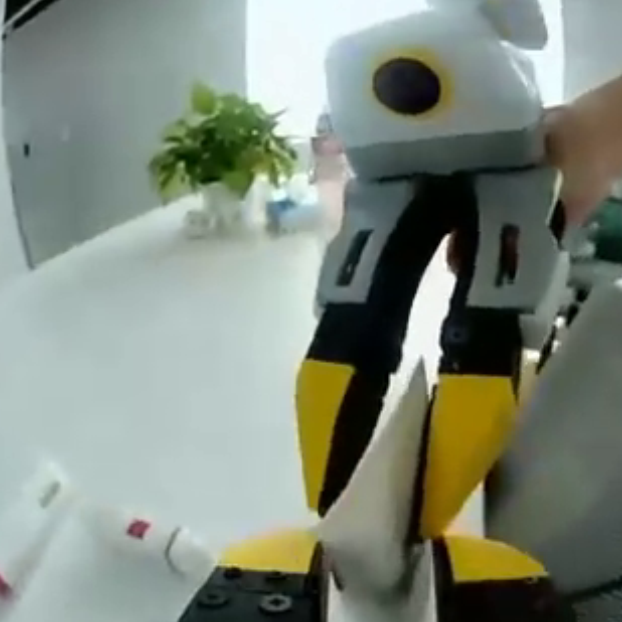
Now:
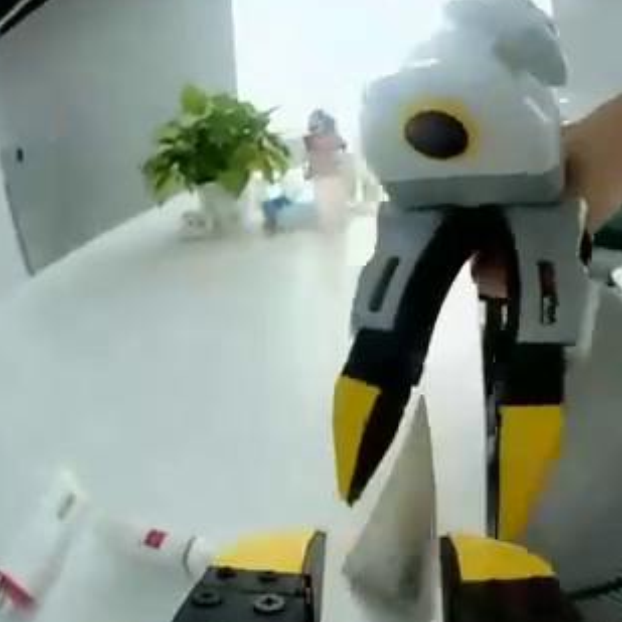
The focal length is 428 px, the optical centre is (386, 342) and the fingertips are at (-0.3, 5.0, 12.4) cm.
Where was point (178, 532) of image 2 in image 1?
[162, 523]
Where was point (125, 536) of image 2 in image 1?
[109, 525]
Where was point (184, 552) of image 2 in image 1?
[167, 544]
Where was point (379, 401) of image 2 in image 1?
[354, 382]
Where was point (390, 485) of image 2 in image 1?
[371, 478]
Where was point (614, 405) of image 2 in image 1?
[616, 401]
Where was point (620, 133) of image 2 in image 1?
[609, 112]
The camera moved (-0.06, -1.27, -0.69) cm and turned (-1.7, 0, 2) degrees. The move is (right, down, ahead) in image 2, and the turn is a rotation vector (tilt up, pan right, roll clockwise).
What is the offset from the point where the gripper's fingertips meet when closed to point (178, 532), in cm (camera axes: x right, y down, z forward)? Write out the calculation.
Same point in image 1: (162, 523)
Lens distortion: significant, but it mostly cancels in the depth
With the camera's turn undone = (162, 523) rotated by (1.7, 0, -2) degrees = (171, 516)
Parallax in y = 516 − 532 = -16 px
Pixels from centre = 516 − 342 = 174 px
Depth = (focal length × move down − pixels from centre × move ahead) ÷ parallax = (428 × (-1.27) − 174 × (-0.69)) ÷ (-16) = (-543.56 − (-120.06)) ÷ (-16) = -423.5 ÷ (-16) = 26.5 cm
Right of the camera ≈ -15.3 cm
Down from the camera ≈ 14.0 cm
From the fingertips = (right, down, depth) − fingertips = (-15.3, 14.0, 26.5) − (-0.3, 5.0, 12.4) = (-15.0, 9.0, 14.1) cm
Would closing now pinch that exact spot? no
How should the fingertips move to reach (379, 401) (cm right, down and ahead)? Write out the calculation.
Same point in image 1: (354, 382)
Lens distortion: small
With the camera's turn undone = (354, 382) rotated by (1.7, 0, -2) degrees = (355, 370)
Parallax in y = 370 − 401 = -31 px
Pixels from centre = 370 − 342 = 28 px
Depth = (focal length × move down − pixels from centre × move ahead) ÷ parallax = (428 × (-1.27) − 28 × (-0.69)) ÷ (-31) = (-543.56 − (-19.32)) ÷ (-31) = -524.24 ÷ (-31) = 16.9 cm
Right of the camera = (x − centre x) × depth ÷ focal length = (379 − 386) × 16.9 ÷ 428 = -0.3 cm
Down from the camera = (y − centre y) × depth ÷ focal length = (401 − 342) × 16.9 ÷ 428 = 2.3 cm
From the fingertips = (right, down, depth) − fingertips = (-0.3, 2.3, 16.9) − (-0.3, 5.0, 12.4) = (0.0, -2.7, 4.5) cm
Would closing now pinch that exact spot? no
